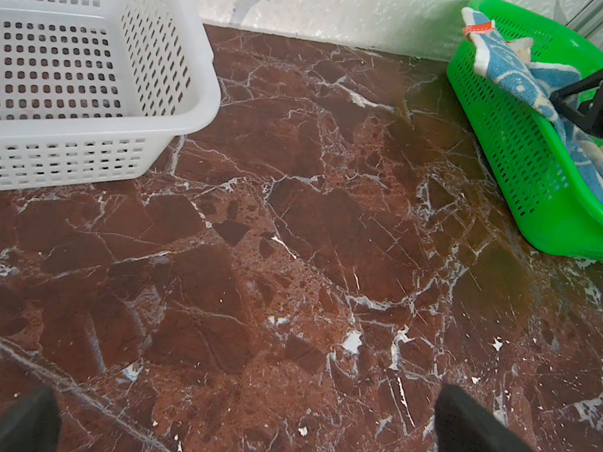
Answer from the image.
Give me the depth of the surface at x=323, y=448. I need it in centimeters. Answer in a sentence.

The camera is 28.3 cm from the surface at x=323, y=448.

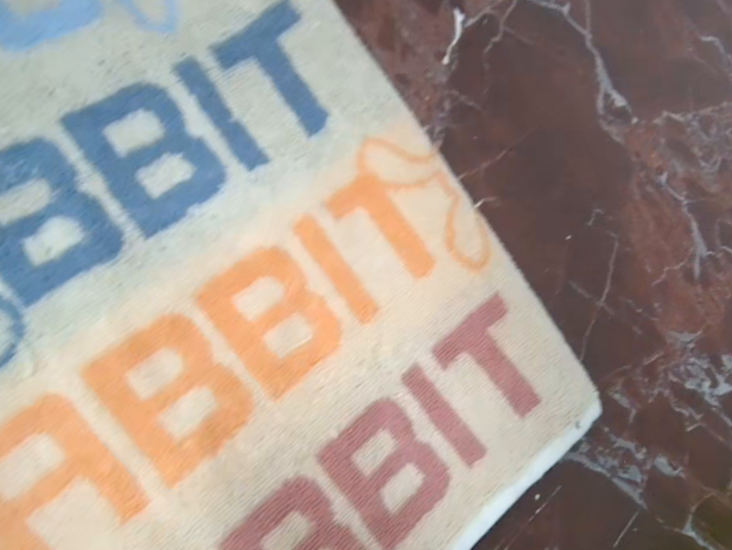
Give me the depth of the surface at x=27, y=477. I need it in centimeters. Answer in a sentence.

The camera is 17.7 cm from the surface at x=27, y=477.

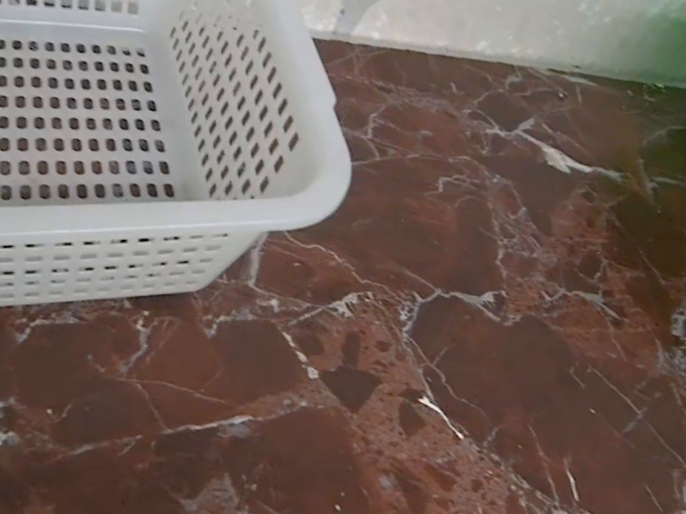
Give me the depth of the surface at x=590, y=356. I need it in centimeters. Answer in a sentence.

The camera is 42.5 cm from the surface at x=590, y=356.

